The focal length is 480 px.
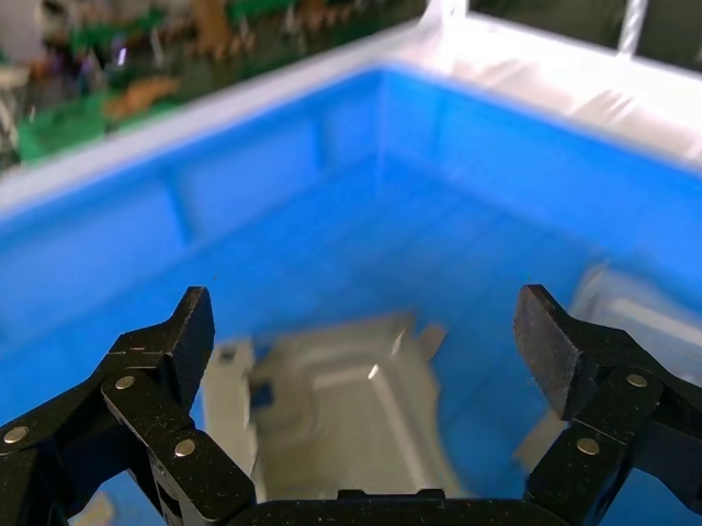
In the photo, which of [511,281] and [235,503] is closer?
[235,503]

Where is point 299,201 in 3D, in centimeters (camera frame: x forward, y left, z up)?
(43.5, 4.7, 5.7)

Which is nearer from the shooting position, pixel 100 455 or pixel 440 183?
pixel 100 455

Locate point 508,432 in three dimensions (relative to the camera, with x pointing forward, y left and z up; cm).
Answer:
(27.8, -9.0, -9.8)

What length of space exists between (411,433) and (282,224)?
216 mm

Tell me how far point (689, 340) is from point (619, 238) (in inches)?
3.41

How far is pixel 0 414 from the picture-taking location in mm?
278

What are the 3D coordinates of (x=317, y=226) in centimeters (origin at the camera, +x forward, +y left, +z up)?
(41.3, 3.0, 3.2)

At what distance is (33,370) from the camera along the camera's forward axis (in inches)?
11.84

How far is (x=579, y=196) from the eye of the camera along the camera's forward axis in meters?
0.379

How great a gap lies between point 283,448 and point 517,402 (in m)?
0.142

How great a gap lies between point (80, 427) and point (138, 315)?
0.260 m

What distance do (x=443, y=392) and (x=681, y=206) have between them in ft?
0.677

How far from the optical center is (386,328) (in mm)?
318

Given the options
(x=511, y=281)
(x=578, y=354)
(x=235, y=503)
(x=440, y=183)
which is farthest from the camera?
(x=440, y=183)

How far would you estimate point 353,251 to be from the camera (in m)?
0.392

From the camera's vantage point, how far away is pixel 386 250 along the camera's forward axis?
394 mm

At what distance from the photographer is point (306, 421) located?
27.4 centimetres

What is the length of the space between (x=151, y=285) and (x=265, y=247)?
9.4 cm

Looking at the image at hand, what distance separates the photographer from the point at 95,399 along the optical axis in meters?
0.104

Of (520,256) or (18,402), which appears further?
(520,256)

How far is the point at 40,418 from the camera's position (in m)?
0.094

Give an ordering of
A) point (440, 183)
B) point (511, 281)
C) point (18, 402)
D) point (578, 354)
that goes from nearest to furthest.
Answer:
1. point (578, 354)
2. point (18, 402)
3. point (511, 281)
4. point (440, 183)
